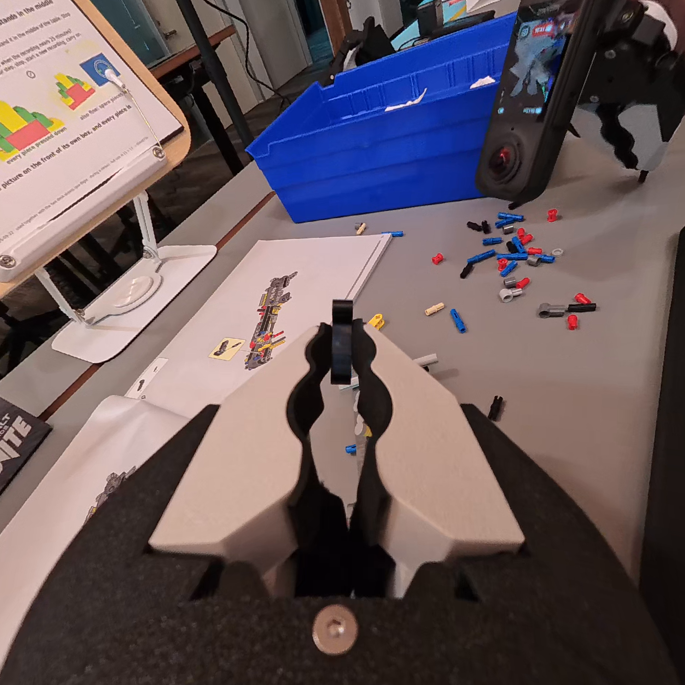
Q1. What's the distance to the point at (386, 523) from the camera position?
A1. 6.7 centimetres, roughly.

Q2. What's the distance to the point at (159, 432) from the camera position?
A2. 29.3 centimetres, roughly.

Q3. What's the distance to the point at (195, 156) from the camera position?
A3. 421.5 centimetres, roughly.

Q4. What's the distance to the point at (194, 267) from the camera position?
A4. 51.9 centimetres, roughly.

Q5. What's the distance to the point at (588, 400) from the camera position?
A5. 21.4 centimetres, roughly.

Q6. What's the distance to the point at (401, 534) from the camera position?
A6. 6.6 centimetres, roughly.

